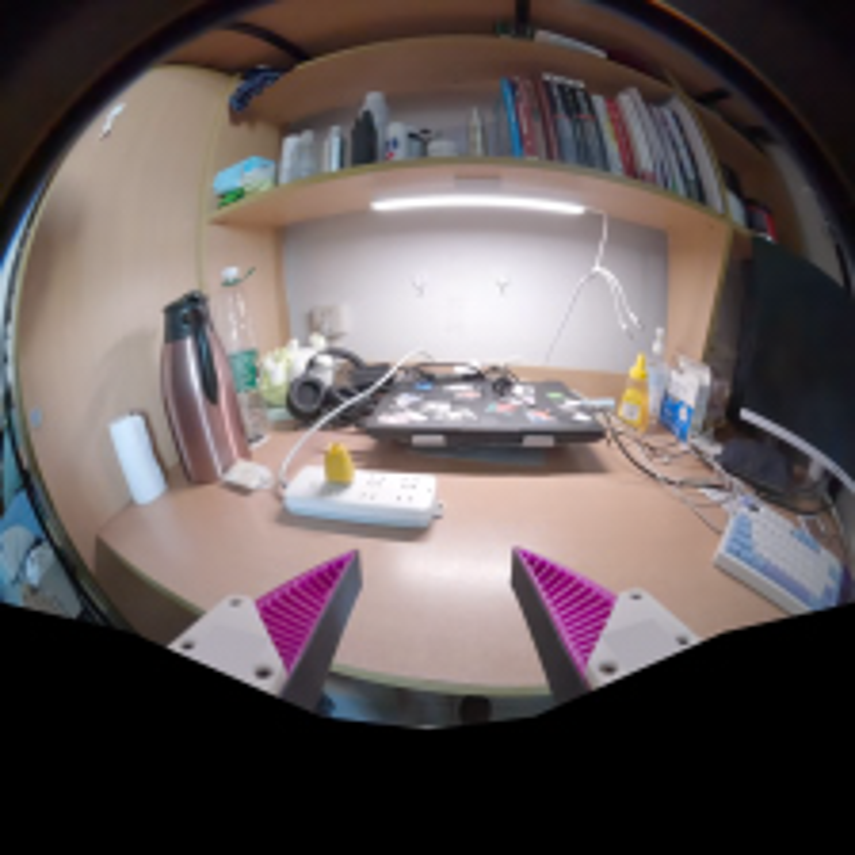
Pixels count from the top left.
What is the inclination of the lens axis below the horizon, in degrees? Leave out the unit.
24
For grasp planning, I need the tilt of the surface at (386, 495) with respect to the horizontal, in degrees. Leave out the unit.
2
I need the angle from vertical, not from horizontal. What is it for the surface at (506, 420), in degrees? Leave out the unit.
88
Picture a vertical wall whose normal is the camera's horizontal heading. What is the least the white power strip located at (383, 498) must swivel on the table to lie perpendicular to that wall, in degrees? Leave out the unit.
82
